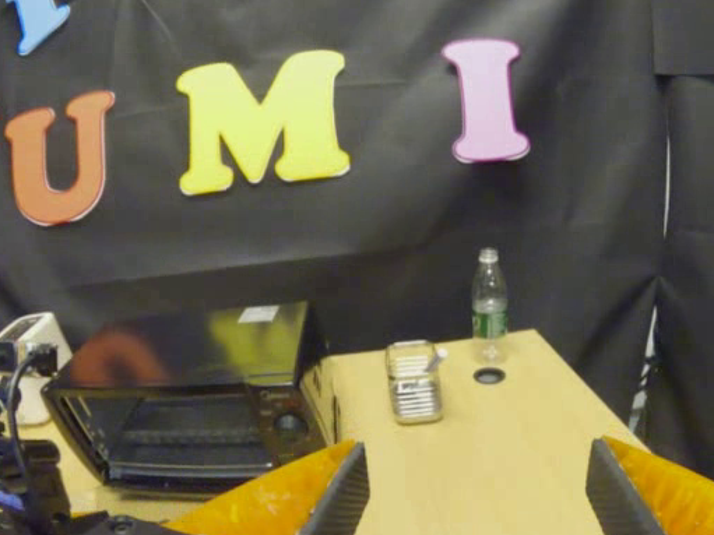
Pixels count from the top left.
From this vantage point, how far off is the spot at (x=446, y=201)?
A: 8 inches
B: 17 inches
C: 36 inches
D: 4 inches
C
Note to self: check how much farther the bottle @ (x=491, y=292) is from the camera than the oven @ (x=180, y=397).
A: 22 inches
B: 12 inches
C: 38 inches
B
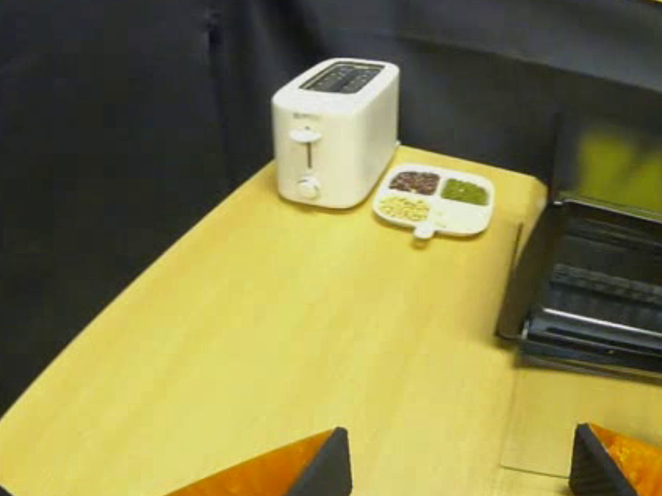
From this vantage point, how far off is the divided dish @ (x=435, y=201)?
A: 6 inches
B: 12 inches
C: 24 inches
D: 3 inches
C
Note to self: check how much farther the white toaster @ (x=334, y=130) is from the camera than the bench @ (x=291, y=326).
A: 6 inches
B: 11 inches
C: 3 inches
C
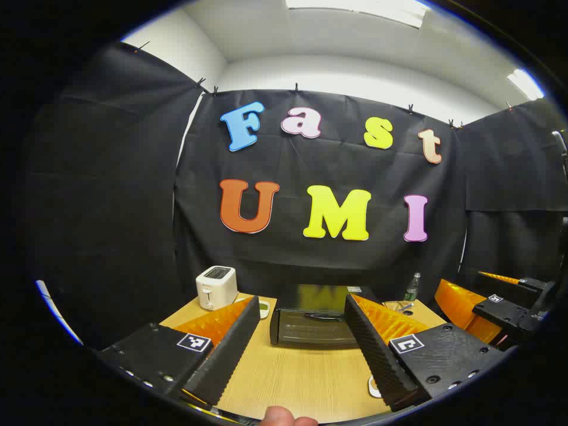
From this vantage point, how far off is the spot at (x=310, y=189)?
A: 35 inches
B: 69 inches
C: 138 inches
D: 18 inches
A
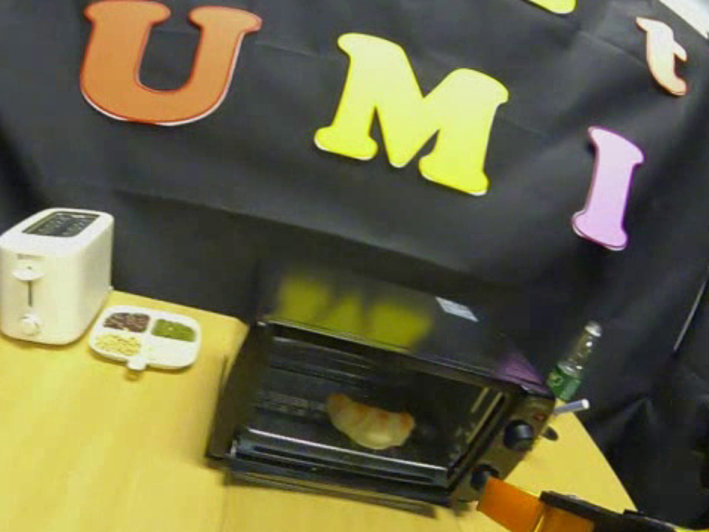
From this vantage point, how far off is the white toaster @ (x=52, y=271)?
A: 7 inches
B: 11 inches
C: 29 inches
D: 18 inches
D
